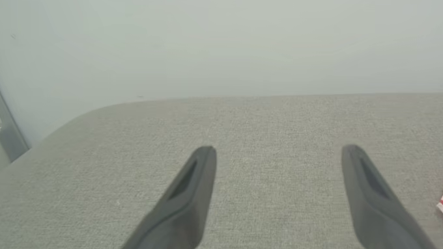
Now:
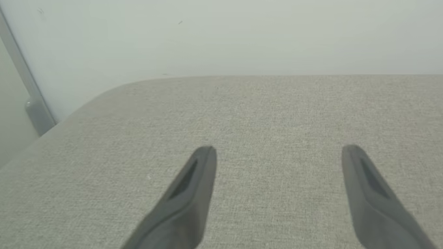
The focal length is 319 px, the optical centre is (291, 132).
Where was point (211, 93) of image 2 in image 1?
[183, 116]
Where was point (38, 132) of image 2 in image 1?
[9, 158]
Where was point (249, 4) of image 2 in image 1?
[222, 28]
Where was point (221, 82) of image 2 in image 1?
[194, 105]
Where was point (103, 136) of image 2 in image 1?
[74, 162]
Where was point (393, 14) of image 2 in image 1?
[361, 36]
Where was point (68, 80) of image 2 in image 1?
[40, 104]
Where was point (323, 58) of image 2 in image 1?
[296, 79]
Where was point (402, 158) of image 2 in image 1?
hidden
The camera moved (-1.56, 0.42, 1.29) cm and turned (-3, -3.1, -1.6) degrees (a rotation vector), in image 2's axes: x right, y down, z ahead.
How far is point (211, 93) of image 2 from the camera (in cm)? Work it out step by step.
Match in image 1: (183, 116)
Lens distortion: small
With the camera's turn undone = (183, 116) rotated by (3, 3.1, 1.6) degrees = (202, 97)
Disparity in x = 202 − 211 = -9 px, too small to triangulate
Depth ≈ 44.6 cm
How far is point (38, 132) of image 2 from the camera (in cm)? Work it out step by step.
Match in image 1: (9, 158)
Lens distortion: too large to triangulate
Depth ≈ 78.1 cm
